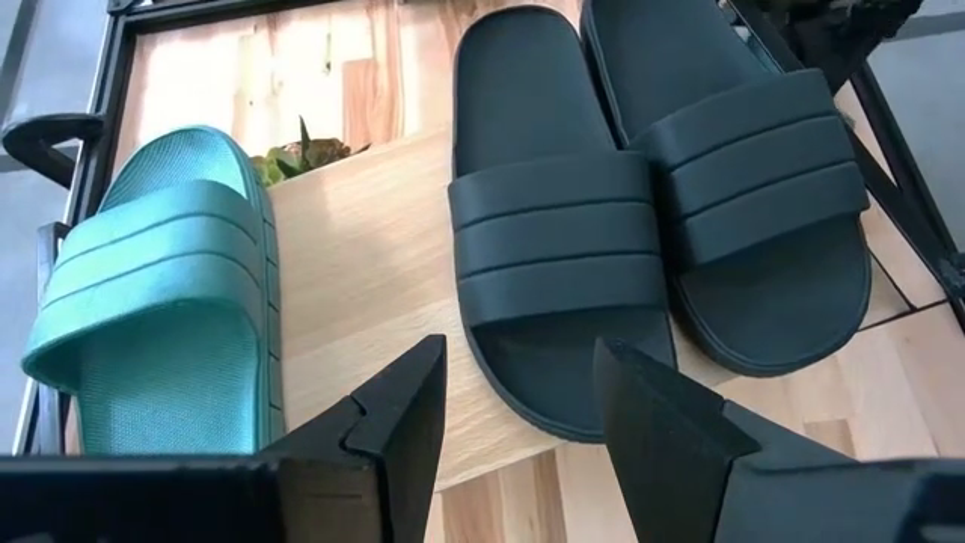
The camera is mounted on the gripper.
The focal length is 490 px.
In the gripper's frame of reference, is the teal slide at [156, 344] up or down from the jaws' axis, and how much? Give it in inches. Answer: 2.1 in down.
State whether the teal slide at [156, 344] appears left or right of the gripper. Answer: Left.
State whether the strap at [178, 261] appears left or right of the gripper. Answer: Left.
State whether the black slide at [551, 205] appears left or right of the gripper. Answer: Right.
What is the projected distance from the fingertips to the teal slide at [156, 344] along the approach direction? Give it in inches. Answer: 4.2 in.
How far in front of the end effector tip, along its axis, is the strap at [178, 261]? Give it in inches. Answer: 4.2 in.
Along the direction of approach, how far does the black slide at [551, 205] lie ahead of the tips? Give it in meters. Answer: 0.110 m.
